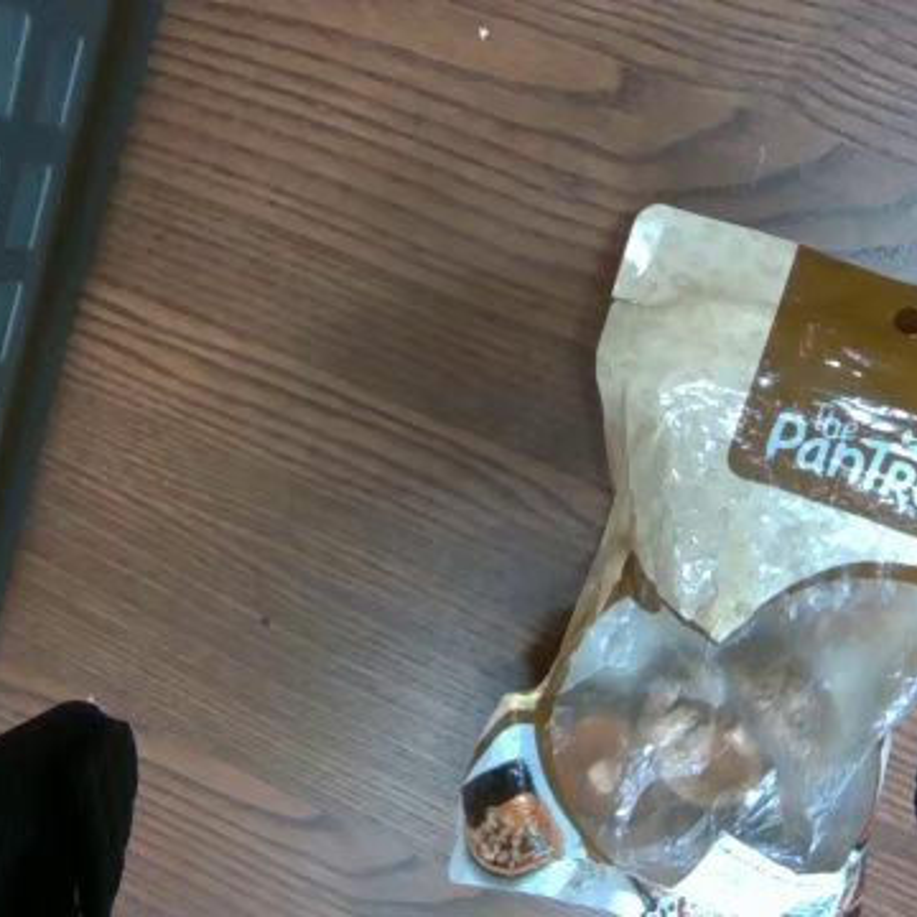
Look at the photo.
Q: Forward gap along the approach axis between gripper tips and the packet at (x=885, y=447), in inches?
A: 4.7 inches or so.
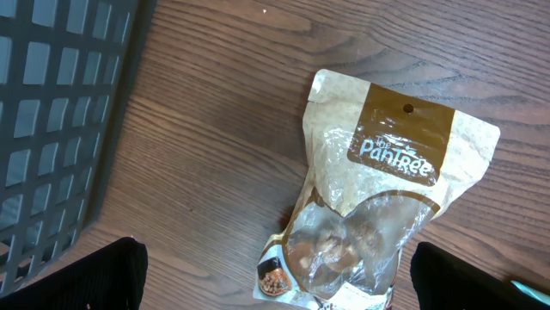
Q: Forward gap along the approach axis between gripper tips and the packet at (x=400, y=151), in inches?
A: 4.7 inches or so.
